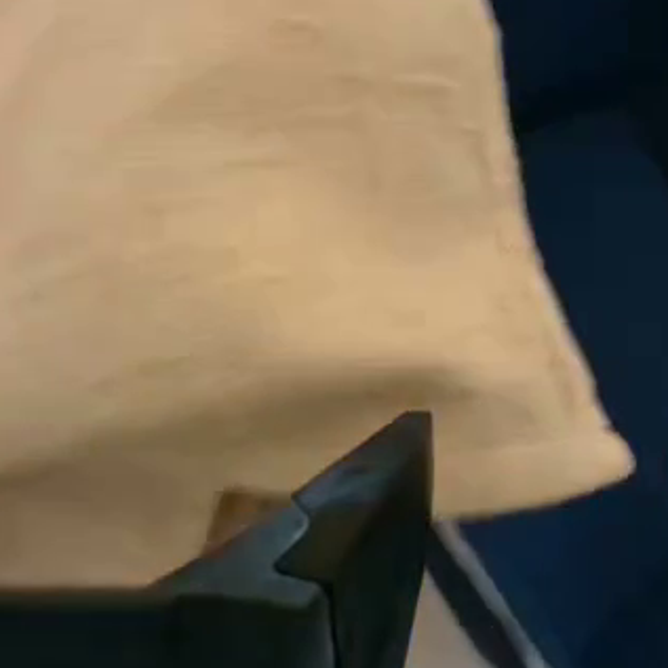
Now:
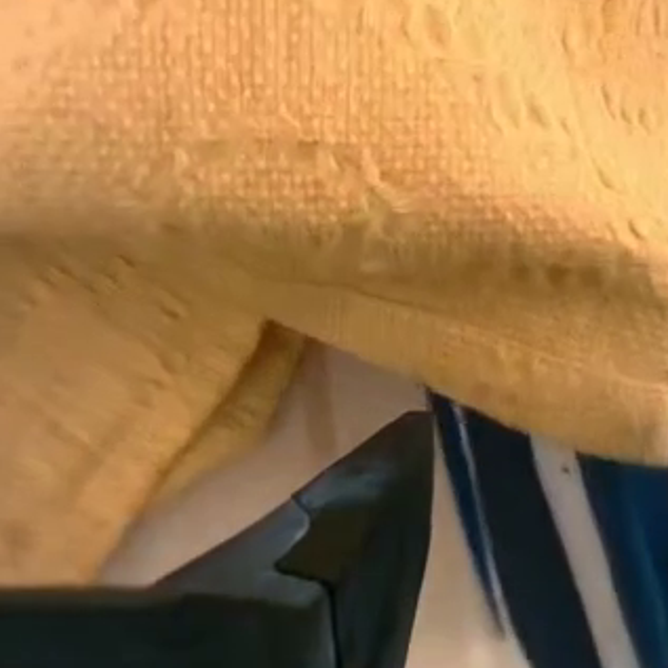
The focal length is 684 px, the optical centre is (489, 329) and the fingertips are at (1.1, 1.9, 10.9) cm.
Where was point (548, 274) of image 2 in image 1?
[370, 399]
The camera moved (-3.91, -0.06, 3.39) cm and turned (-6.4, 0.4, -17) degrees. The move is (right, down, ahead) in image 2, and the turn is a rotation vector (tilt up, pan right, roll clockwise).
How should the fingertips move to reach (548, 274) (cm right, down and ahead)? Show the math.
In image 1: (370, 399)
Lens distortion: small
Corrected for the turn = (370, 399) rotated by (6.4, -0.4, 17) degrees = (361, 285)
Shift in x = 361 − 548 = -187 px
Pixels from centre = 361 − 489 = -128 px
Depth = (focal length × move right − pixels from centre × move ahead) / shift = (684 × (-3.91) − (-128) × 3.39) / (-187) = (-2674.44 − (-433.92)) / (-187) = -2240.52 / (-187) = 12.0 cm
Right of the camera = (x − centre x) × depth / focal length = (548 − 489) × 12.0 / 684 = 1.0 cm
Down from the camera = (y − centre y) × depth / focal length = (274 − 329) × 12.0 / 684 = -1.0 cm
From the fingertips = (right, down, depth) − fingertips = (1.0, -1.0, 12.0) − (1.1, 1.9, 10.9) = (-0.1, -2.9, 1.1) cm
Is that point where the fingertips would close? no
